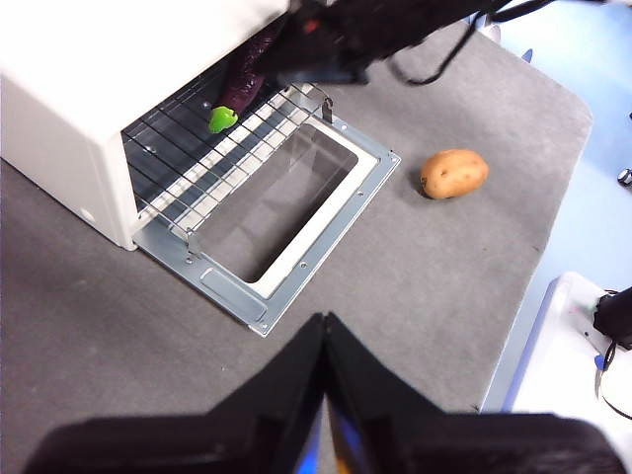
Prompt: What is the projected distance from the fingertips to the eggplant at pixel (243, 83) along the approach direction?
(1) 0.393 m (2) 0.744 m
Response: 1

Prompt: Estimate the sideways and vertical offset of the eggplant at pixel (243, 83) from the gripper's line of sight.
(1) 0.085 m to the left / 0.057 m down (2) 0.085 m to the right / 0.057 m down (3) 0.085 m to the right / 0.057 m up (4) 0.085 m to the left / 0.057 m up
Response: 4

